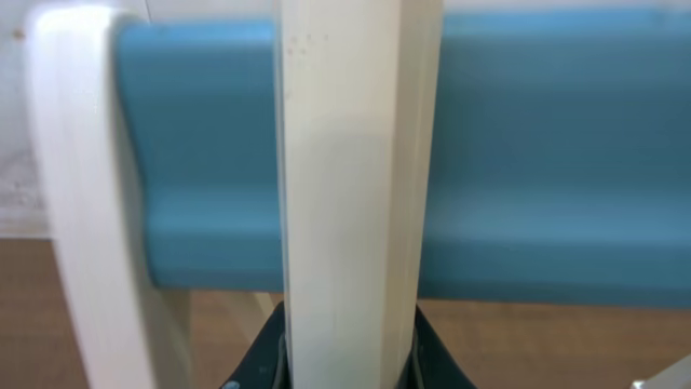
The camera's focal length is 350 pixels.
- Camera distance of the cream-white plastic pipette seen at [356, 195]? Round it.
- 6 cm.
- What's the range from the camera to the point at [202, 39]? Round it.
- 7 cm.
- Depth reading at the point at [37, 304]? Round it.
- 38 cm.
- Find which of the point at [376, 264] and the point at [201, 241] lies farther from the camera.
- The point at [201, 241].
